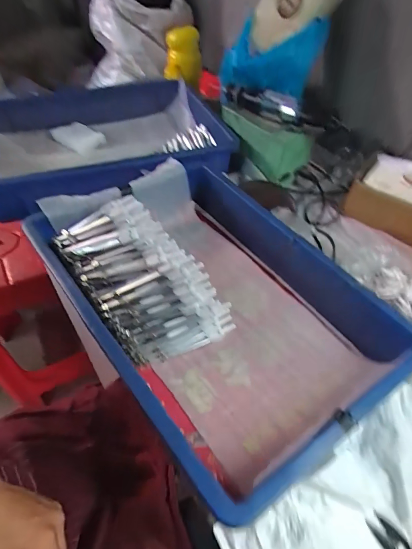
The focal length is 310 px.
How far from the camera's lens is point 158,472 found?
15.17 inches

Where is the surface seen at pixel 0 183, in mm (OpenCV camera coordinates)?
(-274, -115, 466)

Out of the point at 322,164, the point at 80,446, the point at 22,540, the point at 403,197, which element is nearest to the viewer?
the point at 22,540

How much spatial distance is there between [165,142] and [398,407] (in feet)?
1.95

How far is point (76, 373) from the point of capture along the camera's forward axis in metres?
0.84

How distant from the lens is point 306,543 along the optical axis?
23.9 centimetres

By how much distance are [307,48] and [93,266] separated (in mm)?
528

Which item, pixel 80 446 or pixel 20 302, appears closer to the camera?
pixel 80 446

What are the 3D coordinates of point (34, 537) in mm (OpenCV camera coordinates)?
(-157, 243, 262)

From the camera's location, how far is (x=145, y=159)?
0.52 m

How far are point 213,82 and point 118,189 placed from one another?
57.0 cm

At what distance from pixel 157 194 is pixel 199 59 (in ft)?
1.29

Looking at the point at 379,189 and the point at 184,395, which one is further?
the point at 379,189

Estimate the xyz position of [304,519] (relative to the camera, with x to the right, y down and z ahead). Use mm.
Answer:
(90, 224, 248)

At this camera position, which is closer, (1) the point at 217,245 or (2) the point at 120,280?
(2) the point at 120,280

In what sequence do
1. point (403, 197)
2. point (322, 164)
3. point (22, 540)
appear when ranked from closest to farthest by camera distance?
point (22, 540), point (403, 197), point (322, 164)

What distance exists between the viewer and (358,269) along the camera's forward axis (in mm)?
441

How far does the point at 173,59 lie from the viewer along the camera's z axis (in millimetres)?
741

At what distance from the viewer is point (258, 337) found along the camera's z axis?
38.5 cm

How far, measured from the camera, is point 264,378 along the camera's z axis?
343 mm

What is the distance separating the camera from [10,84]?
1057 millimetres

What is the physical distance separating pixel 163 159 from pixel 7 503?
0.48 meters

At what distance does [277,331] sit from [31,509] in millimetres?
321
